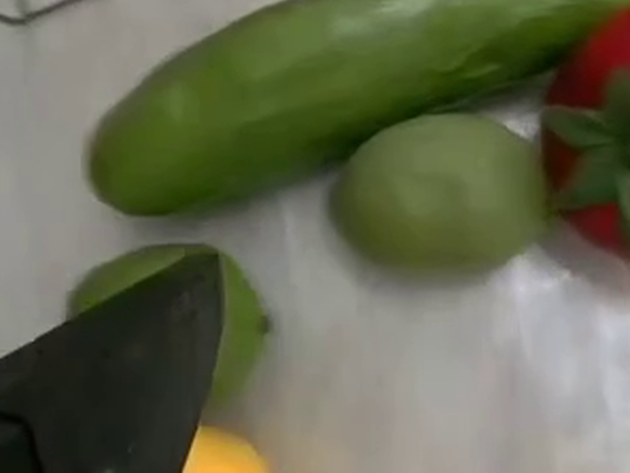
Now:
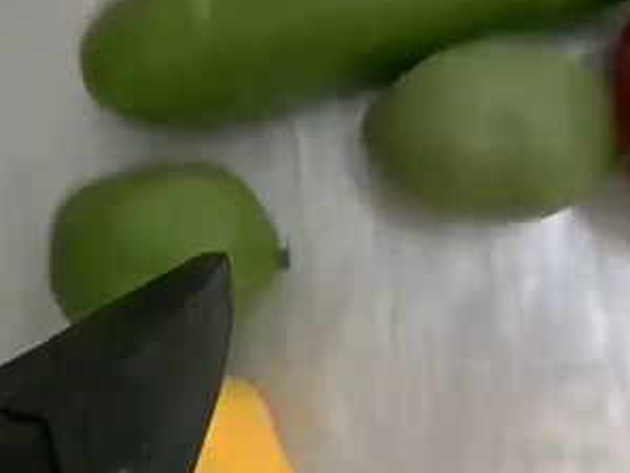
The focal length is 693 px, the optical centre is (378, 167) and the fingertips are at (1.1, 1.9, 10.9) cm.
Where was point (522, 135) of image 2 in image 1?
[460, 192]
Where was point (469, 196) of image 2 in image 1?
[429, 253]
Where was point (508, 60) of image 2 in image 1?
[442, 128]
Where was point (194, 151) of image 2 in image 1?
[191, 236]
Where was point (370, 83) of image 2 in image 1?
[336, 160]
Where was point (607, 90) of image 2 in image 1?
[540, 147]
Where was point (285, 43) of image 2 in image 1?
[252, 132]
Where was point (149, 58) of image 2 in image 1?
[143, 156]
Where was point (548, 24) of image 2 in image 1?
[486, 93]
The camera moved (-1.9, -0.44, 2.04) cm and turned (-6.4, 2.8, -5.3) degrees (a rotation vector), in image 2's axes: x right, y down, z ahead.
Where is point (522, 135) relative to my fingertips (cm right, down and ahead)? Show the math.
In image 1: (460, 192)
Lens distortion: small
Without the rotation = (460, 192) rotated by (6.4, -2.8, 5.3) degrees = (427, 121)
Disparity in x = 427 - 522 = -95 px
Pixels from centre = 427 - 378 = 49 px
Depth = (focal length * move right - pixels from centre * move ahead) / disparity = (693 * (-1.9) - 49 * 2.04) / (-95) = (-1316.7 - 99.96) / (-95) = -1416.66 / (-95) = 14.9 cm
Right of the camera = (x - centre x) * depth / focal length = (522 - 378) * 14.9 / 693 = 3.1 cm
Down from the camera = (y - centre y) * depth / focal length = (135 - 167) * 14.9 / 693 = -0.7 cm
Offset = (right, down, depth) - fingertips = (3.1, -0.7, 14.9) - (1.1, 1.9, 10.9) = (2.0, -2.6, 4.0) cm
Between the fingers? no
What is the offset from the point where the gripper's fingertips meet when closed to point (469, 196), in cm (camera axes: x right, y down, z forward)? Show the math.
In image 1: (429, 253)
Lens distortion: small
Without the rotation = (429, 253) rotated by (6.4, -2.8, 5.3) degrees = (390, 178)
Disparity in x = 390 - 469 = -79 px
Pixels from centre = 390 - 378 = 12 px
Depth = (focal length * move right - pixels from centre * move ahead) / disparity = (693 * (-1.9) - 12 * 2.04) / (-79) = (-1316.7 - 24.48) / (-79) = -1341.18 / (-79) = 17.0 cm
Right of the camera = (x - centre x) * depth / focal length = (469 - 378) * 17.0 / 693 = 2.2 cm
Down from the camera = (y - centre y) * depth / focal length = (196 - 167) * 17.0 / 693 = 0.7 cm
Offset = (right, down, depth) - fingertips = (2.2, 0.7, 17.0) - (1.1, 1.9, 10.9) = (1.1, -1.2, 6.1) cm
Between the fingers? no
